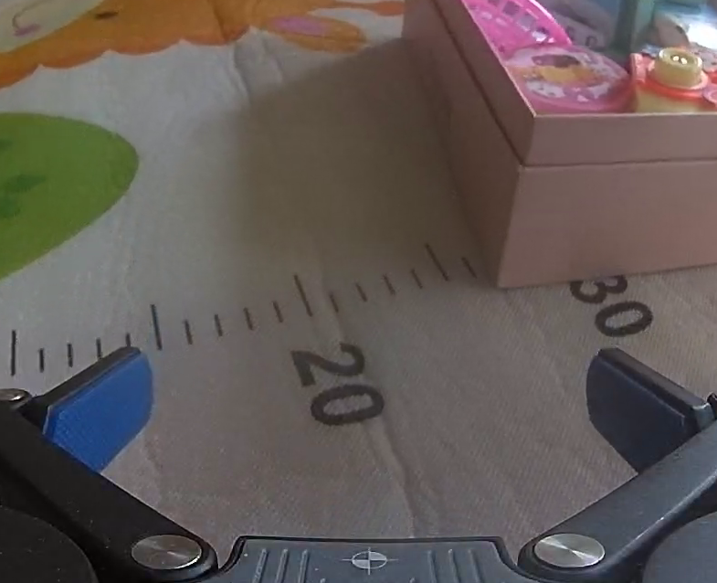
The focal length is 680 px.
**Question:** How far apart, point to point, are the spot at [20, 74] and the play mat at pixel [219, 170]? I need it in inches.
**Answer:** 6.0 inches

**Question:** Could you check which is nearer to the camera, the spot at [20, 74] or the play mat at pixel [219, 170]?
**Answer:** the play mat at pixel [219, 170]

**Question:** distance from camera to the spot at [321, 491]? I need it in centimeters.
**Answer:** 18.1 centimeters

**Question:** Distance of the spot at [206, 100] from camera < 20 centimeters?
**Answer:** no

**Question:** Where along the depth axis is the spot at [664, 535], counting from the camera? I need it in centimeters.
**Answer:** 7.0 centimeters

